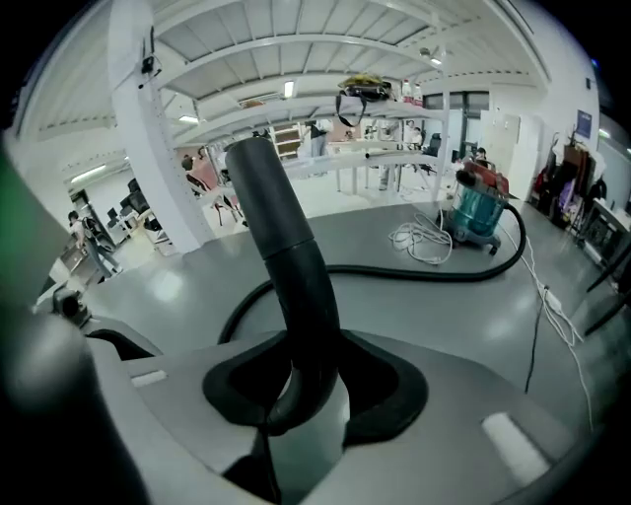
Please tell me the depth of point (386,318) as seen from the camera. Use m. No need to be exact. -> 0.46
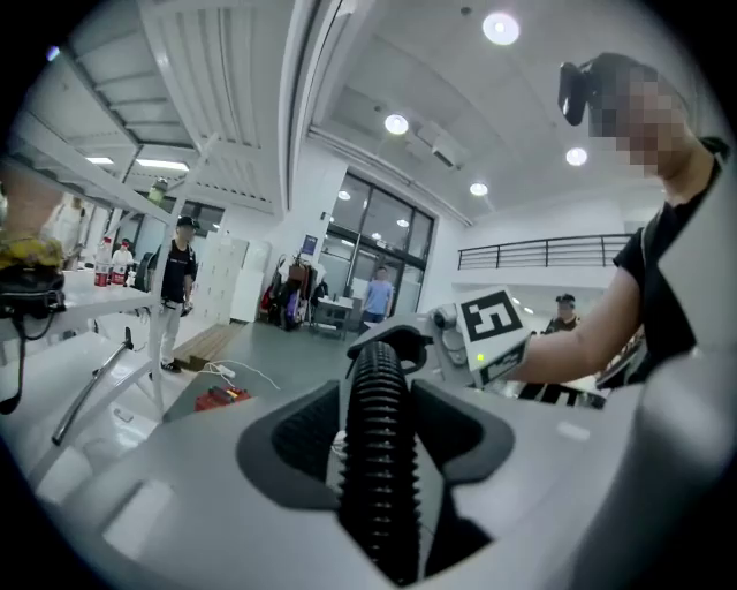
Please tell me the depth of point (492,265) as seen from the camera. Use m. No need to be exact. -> 5.03
